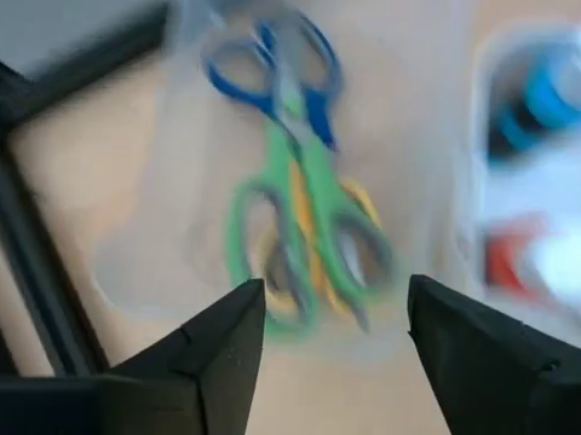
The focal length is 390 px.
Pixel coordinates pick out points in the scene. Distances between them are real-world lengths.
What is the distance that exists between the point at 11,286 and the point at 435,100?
0.960 ft

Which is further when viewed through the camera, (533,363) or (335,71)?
(335,71)

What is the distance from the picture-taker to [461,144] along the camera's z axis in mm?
235

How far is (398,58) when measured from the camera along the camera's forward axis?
0.25 metres

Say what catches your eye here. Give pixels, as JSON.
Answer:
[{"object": "clear bin", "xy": [151, 259]}]

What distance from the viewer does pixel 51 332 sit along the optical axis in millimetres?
231

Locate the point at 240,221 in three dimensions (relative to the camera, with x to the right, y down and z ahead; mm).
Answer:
(-31, 3, 243)

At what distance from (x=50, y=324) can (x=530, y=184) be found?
11.61 inches

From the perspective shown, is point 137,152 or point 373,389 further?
point 137,152

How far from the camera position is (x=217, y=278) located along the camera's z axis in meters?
0.24

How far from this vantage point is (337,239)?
0.768ft

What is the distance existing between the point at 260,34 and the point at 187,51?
0.05 m

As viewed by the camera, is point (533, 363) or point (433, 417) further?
point (433, 417)

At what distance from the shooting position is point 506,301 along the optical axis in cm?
21.7

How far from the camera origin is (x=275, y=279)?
9.28 inches

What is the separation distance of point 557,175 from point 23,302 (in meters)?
0.34

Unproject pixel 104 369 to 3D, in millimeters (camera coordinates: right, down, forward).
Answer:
(-112, 91, 235)

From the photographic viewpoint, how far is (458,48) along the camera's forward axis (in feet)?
0.80
